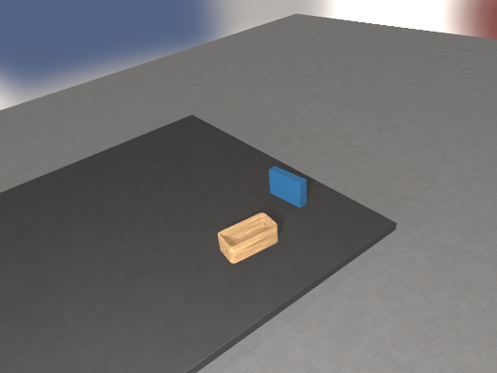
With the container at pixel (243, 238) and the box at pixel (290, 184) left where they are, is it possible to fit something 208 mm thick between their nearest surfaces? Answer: nope
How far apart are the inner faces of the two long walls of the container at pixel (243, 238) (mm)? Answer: ~69 mm
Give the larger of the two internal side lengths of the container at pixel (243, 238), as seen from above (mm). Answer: ~149 mm
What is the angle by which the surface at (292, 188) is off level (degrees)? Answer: ~90 deg
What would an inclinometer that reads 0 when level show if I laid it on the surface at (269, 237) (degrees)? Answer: ~90 deg
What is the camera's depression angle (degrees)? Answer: ~35 deg
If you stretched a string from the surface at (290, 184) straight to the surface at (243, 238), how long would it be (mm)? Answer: ~236 mm
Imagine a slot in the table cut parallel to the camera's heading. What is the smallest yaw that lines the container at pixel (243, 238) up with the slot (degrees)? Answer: ~61 deg
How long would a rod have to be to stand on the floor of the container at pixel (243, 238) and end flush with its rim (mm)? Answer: ~51 mm
